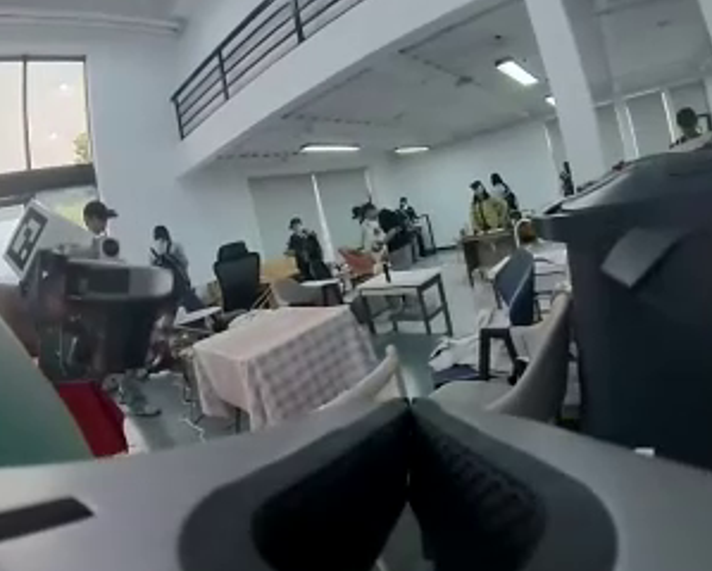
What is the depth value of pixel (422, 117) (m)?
About 4.99 metres.
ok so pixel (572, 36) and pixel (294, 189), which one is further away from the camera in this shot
Pixel (294, 189).
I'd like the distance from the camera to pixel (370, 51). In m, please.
About 2.51 metres.
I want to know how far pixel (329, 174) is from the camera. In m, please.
About 5.99 metres.
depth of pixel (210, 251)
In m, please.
About 5.49 metres.
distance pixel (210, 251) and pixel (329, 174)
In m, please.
About 2.32 metres.
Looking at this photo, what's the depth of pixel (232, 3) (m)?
About 3.62 metres.
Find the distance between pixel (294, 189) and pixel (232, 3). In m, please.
About 3.07 metres.
